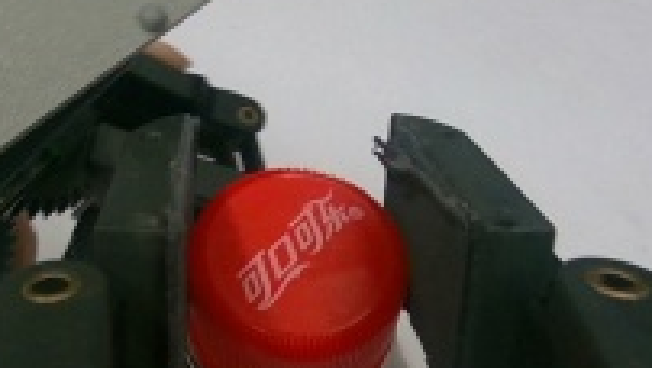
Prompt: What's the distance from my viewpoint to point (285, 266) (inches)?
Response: approx. 3.2 inches

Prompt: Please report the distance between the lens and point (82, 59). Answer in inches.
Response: approx. 3.4 inches

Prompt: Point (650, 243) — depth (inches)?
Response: approx. 12.9 inches

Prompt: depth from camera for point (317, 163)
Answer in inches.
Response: approx. 13.4 inches

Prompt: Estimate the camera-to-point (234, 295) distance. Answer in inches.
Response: approx. 3.1 inches

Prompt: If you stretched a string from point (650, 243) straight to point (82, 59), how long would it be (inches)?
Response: approx. 11.8 inches

